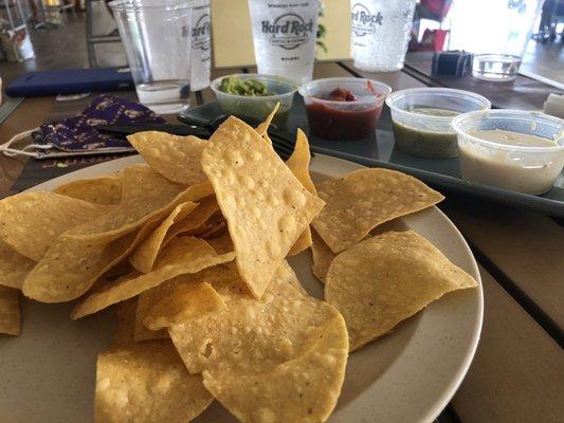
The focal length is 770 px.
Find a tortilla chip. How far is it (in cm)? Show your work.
Position in the image: (257, 201)
Edges: (232, 116), (268, 283)
Span in pixels = sqrt((268 - 232)**2 + (283 - 116)**2) = 171 px
Physical span ~ 8.4 cm
Distance = focal length * physical span / span in pixels = 770 * 8.4 / 171 = 37.8 cm
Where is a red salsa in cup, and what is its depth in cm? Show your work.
Position in the image: (345, 111)
Edges: (308, 118), (382, 105)
Span in pixels = sqrt((382 - 308)**2 + (118 - 105)**2) = 75 px
Physical span ~ 5.1 cm
Distance = focal length * physical span / span in pixels = 770 * 5.1 / 75 = 52.4 cm
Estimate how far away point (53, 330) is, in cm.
36.4
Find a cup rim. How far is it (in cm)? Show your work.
Position in the image: (435, 92)
Edges: (386, 100), (490, 102)
Span in pixels = sqrt((490 - 386)**2 + (102 - 100)**2) = 104 px
Physical span ~ 7.2 cm
Distance = focal length * physical span / span in pixels = 770 * 7.2 / 104 = 53.3 cm
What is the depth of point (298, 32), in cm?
63.5
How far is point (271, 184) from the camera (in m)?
0.386
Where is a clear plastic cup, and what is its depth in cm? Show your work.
Position in the image: (430, 118)
Edges: (394, 132), (487, 98)
Span in pixels = sqrt((487 - 394)**2 + (132 - 98)**2) = 99 px
Physical span ~ 6.5 cm
Distance = focal length * physical span / span in pixels = 770 * 6.5 / 99 = 50.6 cm
